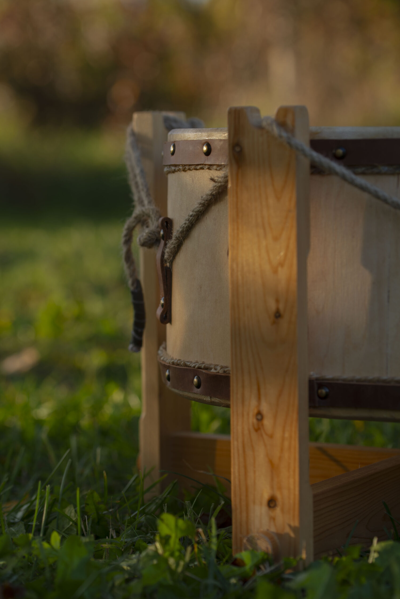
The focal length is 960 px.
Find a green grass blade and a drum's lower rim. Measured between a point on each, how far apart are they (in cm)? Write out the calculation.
Green grass blade: at (62, 489), depth ~ 114.7 cm
Drum's lower rim: at (201, 386), depth ~ 101.2 cm
Difference in the image plane ~ 21.4 cm
Depth difference = 114.7 - 101.2 = 13.5 cm
Distance = sqrt(difference in the image plane**2 + depth difference**2) = sqrt(21.4**2 + 13.5**2) = 25.3 cm
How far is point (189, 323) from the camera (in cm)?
103.4
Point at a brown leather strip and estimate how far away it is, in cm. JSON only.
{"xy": [164, 272], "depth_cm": 107.6}
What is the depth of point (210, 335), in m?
1.006
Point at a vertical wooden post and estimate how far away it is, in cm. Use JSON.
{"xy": [267, 336], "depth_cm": 92.0}
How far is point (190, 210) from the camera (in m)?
1.023
